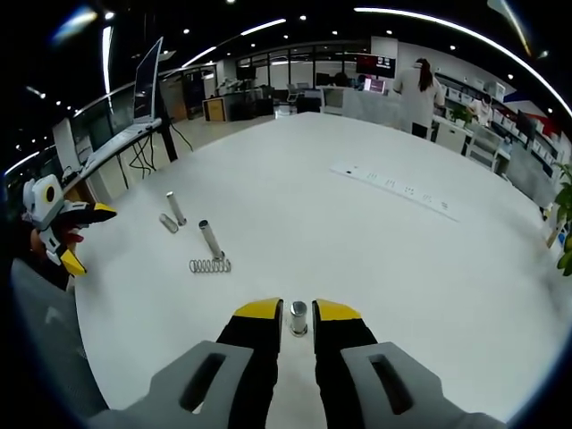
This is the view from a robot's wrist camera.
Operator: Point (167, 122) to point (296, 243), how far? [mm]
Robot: Around 623 mm
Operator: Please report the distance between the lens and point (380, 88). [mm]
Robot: Around 2272 mm
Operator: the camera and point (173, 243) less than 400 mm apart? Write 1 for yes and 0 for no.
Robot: 1
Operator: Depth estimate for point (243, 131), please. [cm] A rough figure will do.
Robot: Around 66 cm
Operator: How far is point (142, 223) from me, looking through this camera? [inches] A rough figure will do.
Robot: Around 11 in
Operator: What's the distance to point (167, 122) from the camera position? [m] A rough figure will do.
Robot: Around 0.49 m
